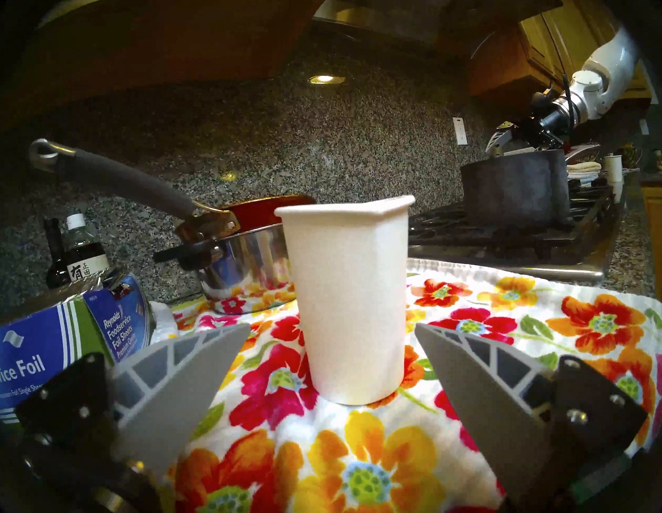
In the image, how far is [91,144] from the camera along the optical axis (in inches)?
15.85

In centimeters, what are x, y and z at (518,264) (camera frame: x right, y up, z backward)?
(20.9, -0.9, -26.5)

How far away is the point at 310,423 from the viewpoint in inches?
5.16

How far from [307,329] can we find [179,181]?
50.8 centimetres

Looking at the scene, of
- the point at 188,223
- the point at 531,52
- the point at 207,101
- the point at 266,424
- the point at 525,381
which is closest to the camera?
the point at 525,381

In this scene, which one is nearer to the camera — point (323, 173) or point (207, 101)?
point (207, 101)

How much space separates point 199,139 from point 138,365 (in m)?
0.572

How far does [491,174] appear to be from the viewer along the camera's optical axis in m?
0.305

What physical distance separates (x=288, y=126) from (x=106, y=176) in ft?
1.762

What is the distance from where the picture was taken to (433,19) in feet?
2.280

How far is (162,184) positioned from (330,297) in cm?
18.1

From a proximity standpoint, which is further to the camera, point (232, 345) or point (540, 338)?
point (540, 338)

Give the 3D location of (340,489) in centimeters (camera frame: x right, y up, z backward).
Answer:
(0.4, -9.3, -8.8)

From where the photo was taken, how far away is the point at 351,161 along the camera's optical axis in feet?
2.331

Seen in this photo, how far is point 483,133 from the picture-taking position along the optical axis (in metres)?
1.062

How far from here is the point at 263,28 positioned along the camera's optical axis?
1.303 ft

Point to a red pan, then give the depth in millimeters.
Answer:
(265, 211), 296 millimeters

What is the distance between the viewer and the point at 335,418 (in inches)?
5.16
